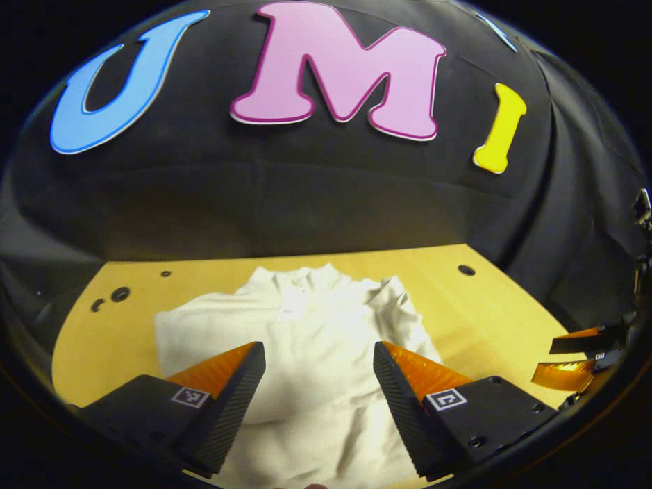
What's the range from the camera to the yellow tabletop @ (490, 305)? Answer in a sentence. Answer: From the lens, the yellow tabletop @ (490, 305) is about 15.0 in away.
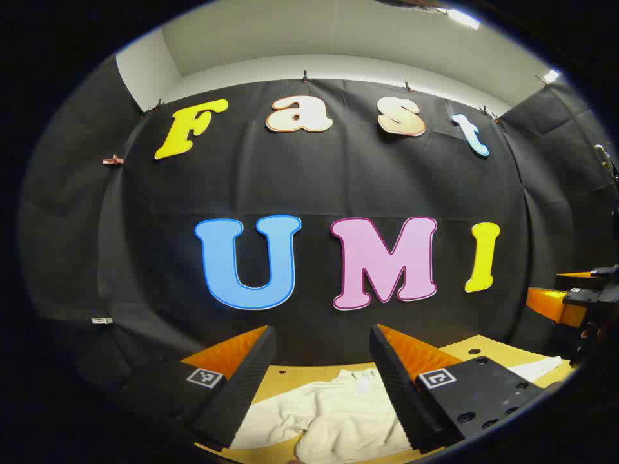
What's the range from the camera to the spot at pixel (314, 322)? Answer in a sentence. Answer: From the lens, the spot at pixel (314, 322) is about 22.9 in away.
